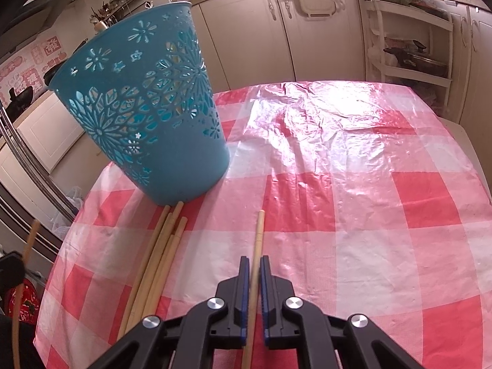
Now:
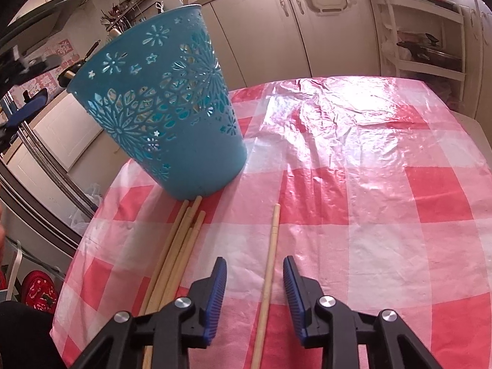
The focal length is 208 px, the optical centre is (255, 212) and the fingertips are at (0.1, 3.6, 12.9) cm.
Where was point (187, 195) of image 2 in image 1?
[169, 201]
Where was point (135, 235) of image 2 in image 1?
[115, 241]
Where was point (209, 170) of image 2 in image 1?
[190, 174]
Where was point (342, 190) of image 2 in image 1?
[328, 196]
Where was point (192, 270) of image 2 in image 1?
[174, 279]
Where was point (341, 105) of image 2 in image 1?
[326, 110]
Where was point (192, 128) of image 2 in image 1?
[174, 130]
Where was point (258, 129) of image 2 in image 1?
[241, 132]
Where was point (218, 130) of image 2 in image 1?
[201, 133]
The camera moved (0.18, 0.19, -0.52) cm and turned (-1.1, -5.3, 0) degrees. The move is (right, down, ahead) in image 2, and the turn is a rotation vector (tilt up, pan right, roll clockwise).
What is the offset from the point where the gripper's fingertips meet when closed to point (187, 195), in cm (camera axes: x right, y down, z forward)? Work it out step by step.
Same point in image 1: (169, 201)
Lens distortion: small
Corrected for the turn = (169, 201) rotated by (1.1, 5.3, 0) degrees = (191, 197)
Shift in x = 191 − 187 = 4 px, too small to triangulate
Depth by eye ≈ 19.2 cm
Right of the camera ≈ -6.5 cm
Down from the camera ≈ -1.6 cm
From the fingertips = (right, down, depth) − fingertips = (-6.5, -1.6, 19.2) − (0.1, 3.6, 12.9) = (-6.6, -5.2, 6.3) cm
Would closing now pinch that exact spot? no
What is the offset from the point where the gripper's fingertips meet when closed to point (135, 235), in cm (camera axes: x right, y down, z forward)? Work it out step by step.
Same point in image 1: (115, 241)
Lens distortion: too large to triangulate
Depth by eye ≈ 19.7 cm
Right of the camera ≈ -13.0 cm
Down from the camera ≈ 2.5 cm
From the fingertips = (right, down, depth) − fingertips = (-13.0, 2.5, 19.7) − (0.1, 3.6, 12.9) = (-13.1, -1.1, 6.8) cm
Would closing now pinch that exact spot? no
